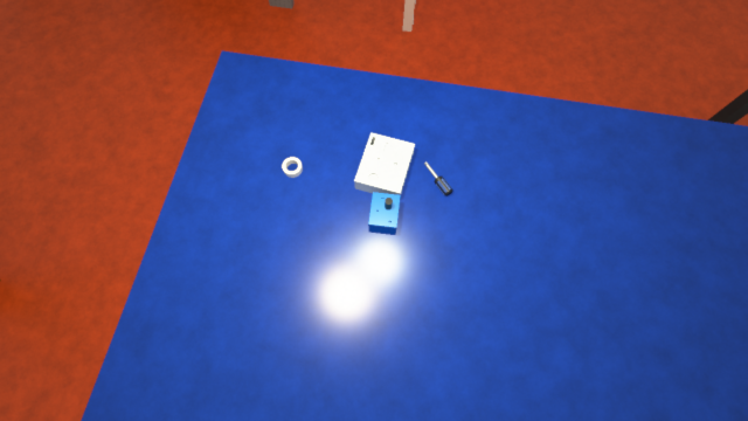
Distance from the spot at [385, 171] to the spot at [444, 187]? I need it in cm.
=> 15.1 centimetres
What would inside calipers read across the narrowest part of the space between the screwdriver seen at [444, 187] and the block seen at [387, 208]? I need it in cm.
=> 10.2 centimetres
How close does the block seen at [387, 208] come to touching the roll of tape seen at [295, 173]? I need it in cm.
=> 19.8 centimetres
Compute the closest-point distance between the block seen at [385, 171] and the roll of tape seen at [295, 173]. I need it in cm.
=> 14.4 centimetres
